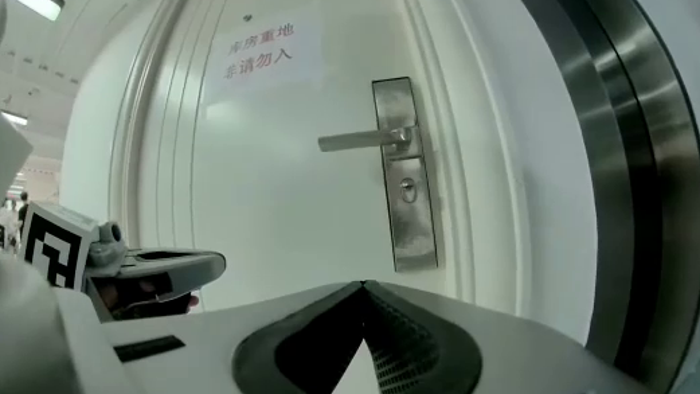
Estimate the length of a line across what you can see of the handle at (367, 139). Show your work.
Actual size ≈ 12.7 cm
Endpoints: (318, 143), (410, 136)
Apparent size = sqrt((410 - 318)^2 + (143 - 136)^2) = 92 px
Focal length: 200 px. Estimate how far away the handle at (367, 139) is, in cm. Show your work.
Distance = focal length * actual size / apparent size = 200 * 12.7 / 92 = 27.6 cm
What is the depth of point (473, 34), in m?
0.284
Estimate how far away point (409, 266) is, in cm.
30.8
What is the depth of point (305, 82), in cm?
37.1
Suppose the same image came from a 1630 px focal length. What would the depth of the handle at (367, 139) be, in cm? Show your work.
Distance = focal length * actual size / apparent size = 1630 * 12.7 / 92 = 225.0 cm
